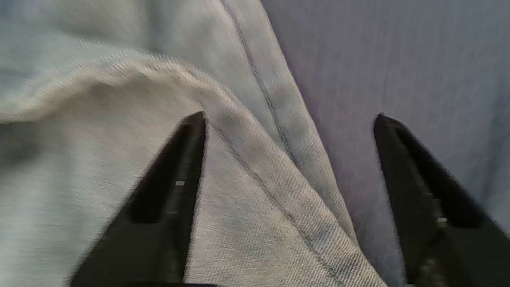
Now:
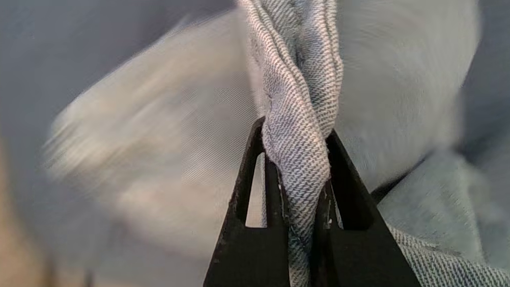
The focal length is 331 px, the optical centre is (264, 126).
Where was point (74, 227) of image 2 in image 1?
out of view
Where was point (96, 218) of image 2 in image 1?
out of view
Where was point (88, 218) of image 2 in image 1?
out of view
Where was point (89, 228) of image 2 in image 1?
out of view
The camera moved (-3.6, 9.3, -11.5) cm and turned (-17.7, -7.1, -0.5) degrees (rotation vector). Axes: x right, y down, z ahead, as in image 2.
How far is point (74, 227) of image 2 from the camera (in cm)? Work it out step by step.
In image 1: out of view, so can't triangulate
Depth: about 39.9 cm
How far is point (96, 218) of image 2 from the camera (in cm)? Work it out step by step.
In image 1: out of view, so can't triangulate
Depth: about 37.7 cm
